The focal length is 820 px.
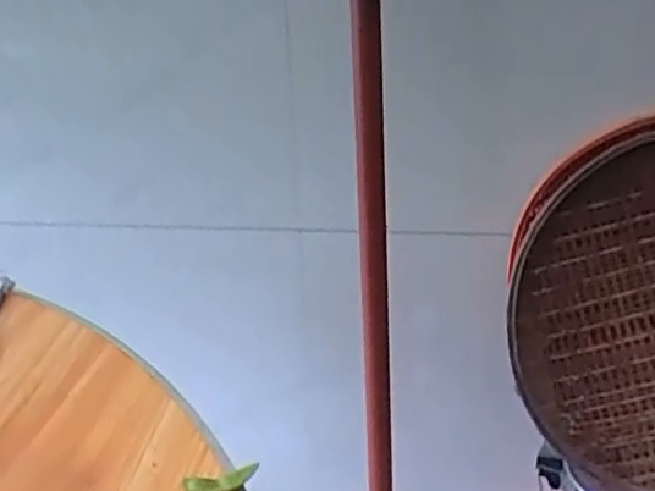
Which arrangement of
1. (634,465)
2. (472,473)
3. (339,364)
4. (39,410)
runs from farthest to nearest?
(472,473) → (339,364) → (634,465) → (39,410)

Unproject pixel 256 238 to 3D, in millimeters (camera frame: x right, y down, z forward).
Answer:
(-117, -11, 1344)

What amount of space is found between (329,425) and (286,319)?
0.931 feet

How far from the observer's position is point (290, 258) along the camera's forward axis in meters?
1.321

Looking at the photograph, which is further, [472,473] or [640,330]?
[472,473]

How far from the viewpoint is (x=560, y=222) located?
117.8 centimetres

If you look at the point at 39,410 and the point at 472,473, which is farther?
the point at 472,473

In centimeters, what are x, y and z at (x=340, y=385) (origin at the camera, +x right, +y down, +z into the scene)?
(2.4, 25.8, 151.5)

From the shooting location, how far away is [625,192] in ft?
3.874

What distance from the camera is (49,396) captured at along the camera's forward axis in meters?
0.536

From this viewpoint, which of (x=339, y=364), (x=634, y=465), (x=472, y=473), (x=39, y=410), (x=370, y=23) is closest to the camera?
(x=39, y=410)

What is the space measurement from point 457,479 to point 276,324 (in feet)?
1.889

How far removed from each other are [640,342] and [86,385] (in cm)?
85.3

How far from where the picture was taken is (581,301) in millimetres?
1159

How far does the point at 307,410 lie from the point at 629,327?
664 mm

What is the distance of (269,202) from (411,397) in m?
0.601

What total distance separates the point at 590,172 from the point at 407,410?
679 mm

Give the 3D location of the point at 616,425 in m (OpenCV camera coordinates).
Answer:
(0.401, 0.250, 1.143)

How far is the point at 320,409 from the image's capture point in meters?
1.569

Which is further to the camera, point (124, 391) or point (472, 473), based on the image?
point (472, 473)

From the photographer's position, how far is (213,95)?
1.221 meters

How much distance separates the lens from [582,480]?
1.125 m

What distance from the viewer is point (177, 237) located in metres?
1.461
